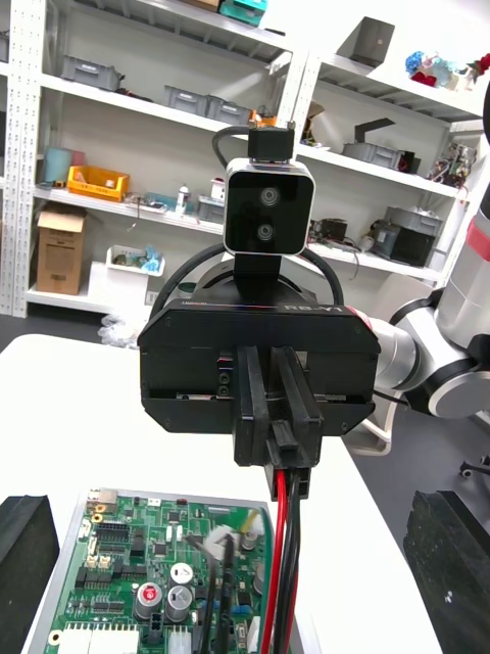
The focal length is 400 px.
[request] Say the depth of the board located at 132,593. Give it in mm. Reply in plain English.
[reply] Roughly 312 mm.
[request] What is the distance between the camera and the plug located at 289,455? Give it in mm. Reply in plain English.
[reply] Close to 132 mm.
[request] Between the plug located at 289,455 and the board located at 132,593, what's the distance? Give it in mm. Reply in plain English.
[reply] 267 mm or so.
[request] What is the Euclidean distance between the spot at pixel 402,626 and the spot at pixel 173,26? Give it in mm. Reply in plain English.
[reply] Around 2696 mm, point to point.
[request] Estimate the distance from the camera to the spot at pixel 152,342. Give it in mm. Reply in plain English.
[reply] Depth: 195 mm.
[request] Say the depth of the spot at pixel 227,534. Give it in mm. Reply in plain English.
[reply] The depth is 383 mm.
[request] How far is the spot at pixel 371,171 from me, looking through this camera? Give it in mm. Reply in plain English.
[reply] 2533 mm from the camera.
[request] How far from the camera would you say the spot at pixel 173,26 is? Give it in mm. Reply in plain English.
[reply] Approximately 2177 mm.
